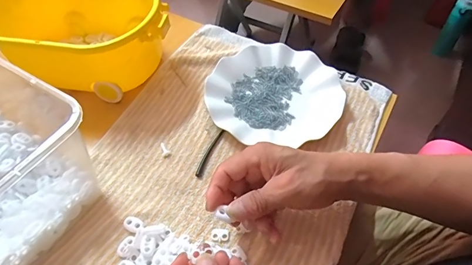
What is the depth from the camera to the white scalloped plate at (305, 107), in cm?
48.3
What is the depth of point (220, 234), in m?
0.37
